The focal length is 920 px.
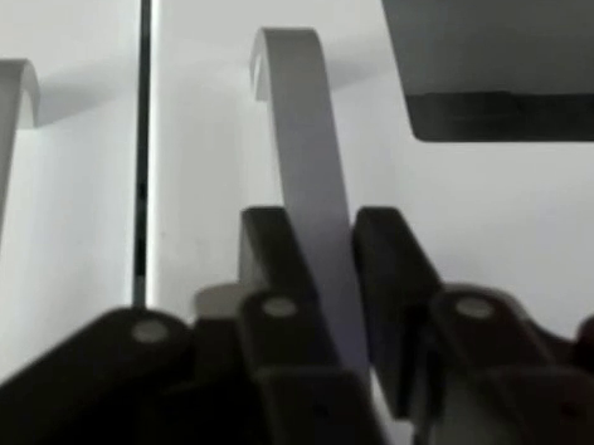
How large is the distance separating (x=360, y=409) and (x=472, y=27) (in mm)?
389

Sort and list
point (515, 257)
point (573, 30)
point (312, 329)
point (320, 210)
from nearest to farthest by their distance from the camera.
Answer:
point (312, 329) → point (320, 210) → point (515, 257) → point (573, 30)

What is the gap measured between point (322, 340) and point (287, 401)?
0.023m

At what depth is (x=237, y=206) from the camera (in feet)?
0.679

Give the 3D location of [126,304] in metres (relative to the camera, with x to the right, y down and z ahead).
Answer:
(-0.036, 0.017, 0.192)

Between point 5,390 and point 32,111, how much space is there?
124mm

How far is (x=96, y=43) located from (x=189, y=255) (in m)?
0.075

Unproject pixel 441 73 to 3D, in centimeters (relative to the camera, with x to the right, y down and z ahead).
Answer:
(7.2, -7.7, 48.7)

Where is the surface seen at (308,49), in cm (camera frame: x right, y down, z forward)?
(0.2, -3.9, 20.8)

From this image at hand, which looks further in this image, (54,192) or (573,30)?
(573,30)

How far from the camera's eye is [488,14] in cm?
45.9

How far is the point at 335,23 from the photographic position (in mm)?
247

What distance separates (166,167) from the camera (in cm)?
21.3

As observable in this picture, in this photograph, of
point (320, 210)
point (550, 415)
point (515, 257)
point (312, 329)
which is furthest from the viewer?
point (515, 257)

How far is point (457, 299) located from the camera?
135 millimetres

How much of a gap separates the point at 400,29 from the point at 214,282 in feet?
0.972

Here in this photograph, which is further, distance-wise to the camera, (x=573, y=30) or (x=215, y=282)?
(x=573, y=30)

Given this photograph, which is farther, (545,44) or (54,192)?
(545,44)

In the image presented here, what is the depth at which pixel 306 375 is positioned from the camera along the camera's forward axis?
0.347 feet

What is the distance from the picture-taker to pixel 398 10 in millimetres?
451

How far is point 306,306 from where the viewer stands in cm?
13.0

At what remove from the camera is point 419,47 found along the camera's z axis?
472 millimetres

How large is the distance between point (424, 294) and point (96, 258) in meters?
0.085
